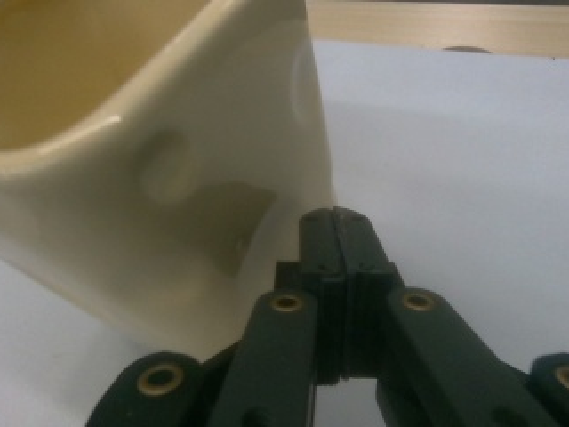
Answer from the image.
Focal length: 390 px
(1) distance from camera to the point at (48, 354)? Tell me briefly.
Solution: Measured from the camera, the point at (48, 354) is 16.3 centimetres away.
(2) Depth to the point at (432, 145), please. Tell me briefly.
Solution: In camera coordinates, the point at (432, 145) has a depth of 18.9 centimetres.
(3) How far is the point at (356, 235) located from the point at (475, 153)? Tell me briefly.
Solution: Taking depth into account, the point at (356, 235) and the point at (475, 153) are 12.0 centimetres apart.
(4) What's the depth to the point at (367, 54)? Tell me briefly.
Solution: The range from the camera to the point at (367, 54) is 24.7 centimetres.
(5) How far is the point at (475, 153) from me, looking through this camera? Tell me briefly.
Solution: The camera is separated from the point at (475, 153) by 18.1 centimetres.
